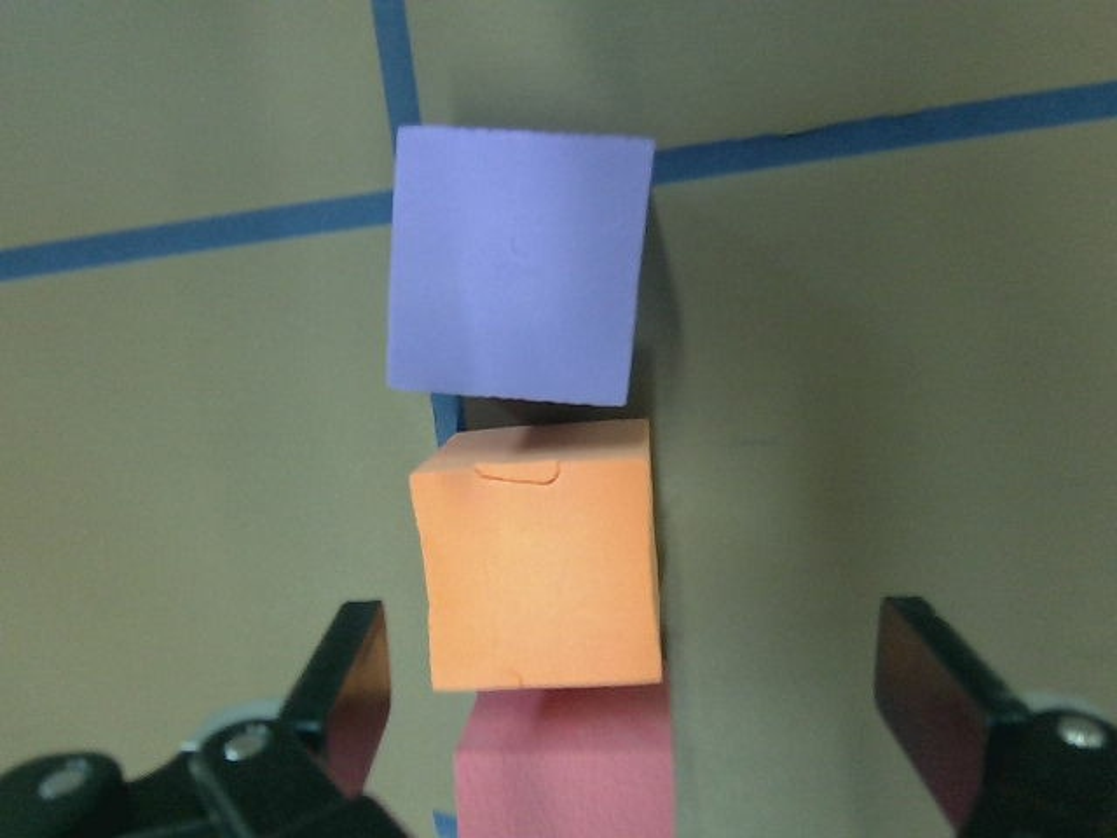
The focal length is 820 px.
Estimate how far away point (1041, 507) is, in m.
0.24
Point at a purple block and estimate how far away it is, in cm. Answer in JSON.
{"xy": [517, 226], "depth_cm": 17.7}
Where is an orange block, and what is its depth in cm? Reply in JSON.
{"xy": [533, 515], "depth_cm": 19.4}
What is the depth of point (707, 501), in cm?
25.0
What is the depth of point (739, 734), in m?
0.26
